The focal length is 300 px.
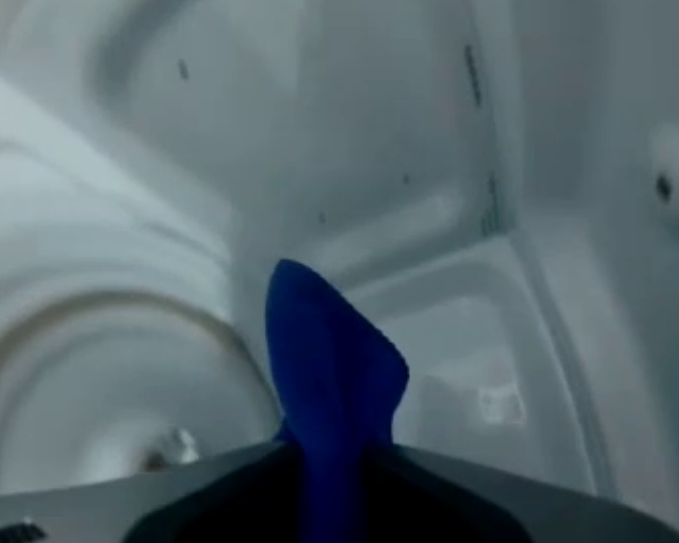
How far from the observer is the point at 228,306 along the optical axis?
17.7cm

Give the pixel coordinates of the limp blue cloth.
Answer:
(335, 351)

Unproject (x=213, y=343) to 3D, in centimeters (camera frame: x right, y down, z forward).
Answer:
(-7.0, 4.0, 16.0)

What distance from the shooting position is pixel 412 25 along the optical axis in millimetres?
109

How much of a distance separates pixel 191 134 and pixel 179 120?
0.033 ft

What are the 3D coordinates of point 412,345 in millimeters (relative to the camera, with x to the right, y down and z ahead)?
(61, 61, 244)

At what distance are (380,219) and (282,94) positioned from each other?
111mm

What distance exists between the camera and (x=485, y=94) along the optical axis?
0.127 meters

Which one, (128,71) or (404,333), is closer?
(128,71)

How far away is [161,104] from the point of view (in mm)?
128

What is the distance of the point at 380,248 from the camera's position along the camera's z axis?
240 mm

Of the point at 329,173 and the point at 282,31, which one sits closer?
the point at 282,31

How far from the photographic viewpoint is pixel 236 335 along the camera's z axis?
17.6cm

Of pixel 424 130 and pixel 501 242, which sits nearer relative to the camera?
pixel 424 130

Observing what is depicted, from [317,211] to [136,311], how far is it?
0.435 ft

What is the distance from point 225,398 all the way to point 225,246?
3.76 inches

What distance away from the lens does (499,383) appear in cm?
20.6

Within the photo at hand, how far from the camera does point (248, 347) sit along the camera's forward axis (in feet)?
0.595
